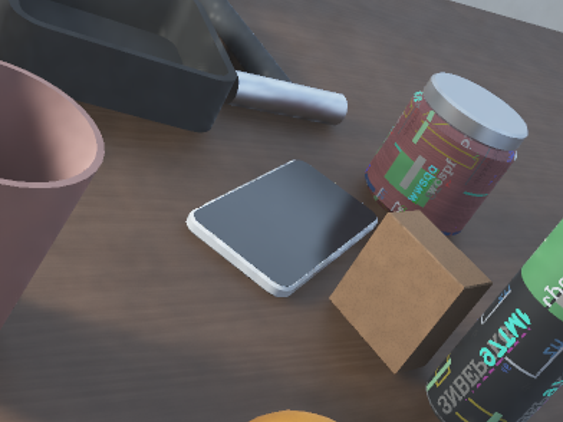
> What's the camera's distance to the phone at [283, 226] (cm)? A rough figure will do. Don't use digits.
fifty-four centimetres
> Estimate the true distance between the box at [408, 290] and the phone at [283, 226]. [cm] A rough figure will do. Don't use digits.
ten centimetres
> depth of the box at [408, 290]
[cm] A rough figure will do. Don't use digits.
forty-seven centimetres
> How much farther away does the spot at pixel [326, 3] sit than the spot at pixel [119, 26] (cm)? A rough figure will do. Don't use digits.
thirty-four centimetres
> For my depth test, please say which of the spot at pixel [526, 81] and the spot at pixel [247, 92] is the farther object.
the spot at pixel [526, 81]
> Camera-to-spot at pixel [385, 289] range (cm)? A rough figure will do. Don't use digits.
forty-eight centimetres
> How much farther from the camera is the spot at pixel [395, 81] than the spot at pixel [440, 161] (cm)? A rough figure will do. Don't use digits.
thirty centimetres
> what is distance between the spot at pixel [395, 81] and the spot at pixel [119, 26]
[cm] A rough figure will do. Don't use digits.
thirty-four centimetres
